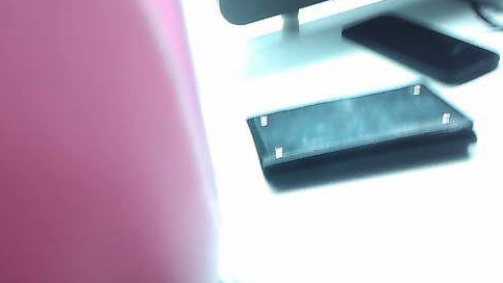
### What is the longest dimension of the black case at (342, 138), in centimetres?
17.2 centimeters.

